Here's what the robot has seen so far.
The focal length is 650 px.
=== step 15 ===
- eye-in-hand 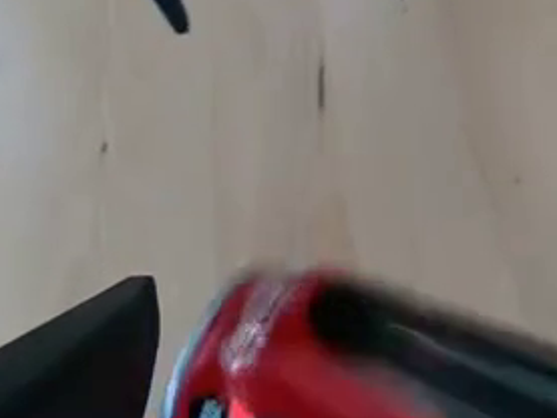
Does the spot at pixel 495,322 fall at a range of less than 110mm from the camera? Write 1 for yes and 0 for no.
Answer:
0
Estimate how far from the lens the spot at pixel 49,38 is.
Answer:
304mm
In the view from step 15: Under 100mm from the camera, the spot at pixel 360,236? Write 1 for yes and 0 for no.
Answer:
0
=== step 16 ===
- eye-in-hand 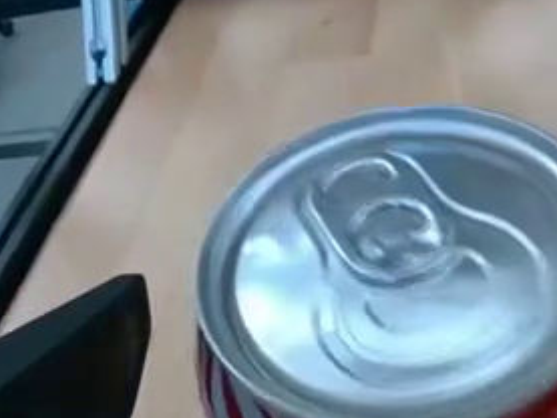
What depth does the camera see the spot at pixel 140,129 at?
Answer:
357mm
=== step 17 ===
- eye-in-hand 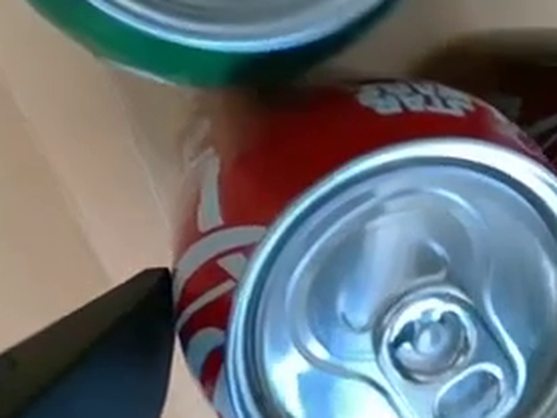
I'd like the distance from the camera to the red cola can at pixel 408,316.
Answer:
85mm
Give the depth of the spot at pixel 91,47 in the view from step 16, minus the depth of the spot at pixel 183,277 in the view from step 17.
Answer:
310mm
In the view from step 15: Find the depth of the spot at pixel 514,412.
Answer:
123mm
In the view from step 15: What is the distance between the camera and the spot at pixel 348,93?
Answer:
250mm
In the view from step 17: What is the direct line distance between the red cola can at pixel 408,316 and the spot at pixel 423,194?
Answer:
16mm
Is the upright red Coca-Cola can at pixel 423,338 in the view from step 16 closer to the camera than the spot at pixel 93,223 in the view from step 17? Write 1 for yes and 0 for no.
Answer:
1
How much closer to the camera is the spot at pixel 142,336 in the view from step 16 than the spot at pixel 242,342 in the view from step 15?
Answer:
30mm
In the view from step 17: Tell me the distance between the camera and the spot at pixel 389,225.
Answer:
83mm
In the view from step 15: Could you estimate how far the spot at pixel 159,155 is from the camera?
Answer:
256mm
